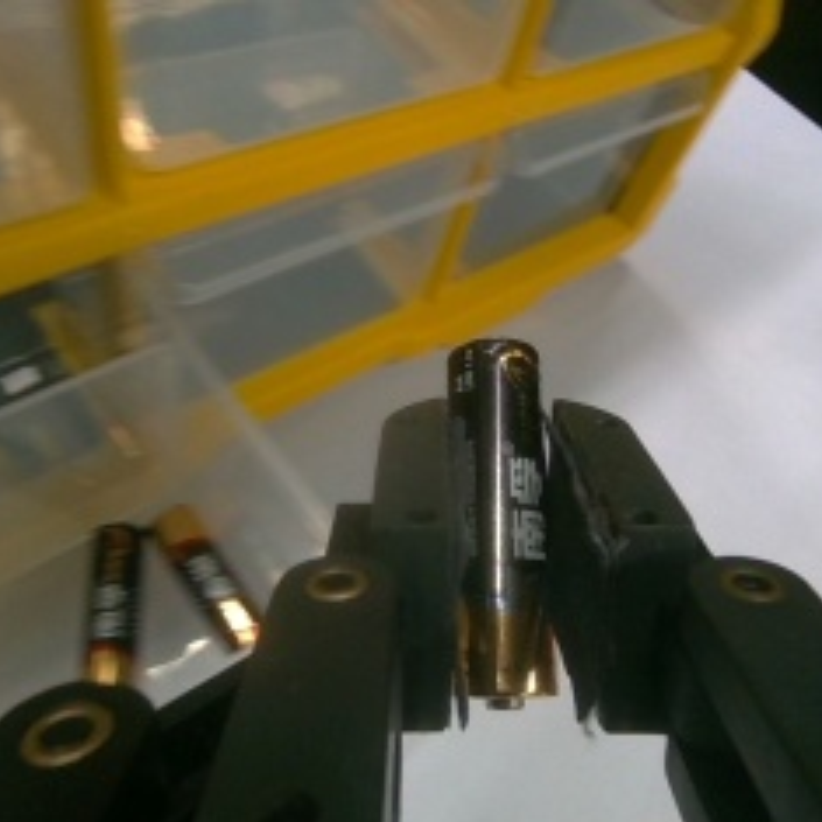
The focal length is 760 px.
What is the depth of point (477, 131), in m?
0.22
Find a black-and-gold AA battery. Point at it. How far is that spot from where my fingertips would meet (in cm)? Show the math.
Where the fingertips would meet: at (491, 470), depth ≈ 11.4 cm
Black-and-gold AA battery: at (494, 362), depth ≈ 9.3 cm
Forward = object depth - fingertip depth = 9.3 - 11.4 = -2.1 cm
Right of the fingertips ≈ -0.1 cm
Down from the fingertips ≈ -1.5 cm
Straight-line distance = √(forward² + right² + down²) = √((-2.1)² + (-0.1)² + (-1.5)²) = 2.6 cm
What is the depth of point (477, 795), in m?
0.23
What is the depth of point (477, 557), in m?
0.09
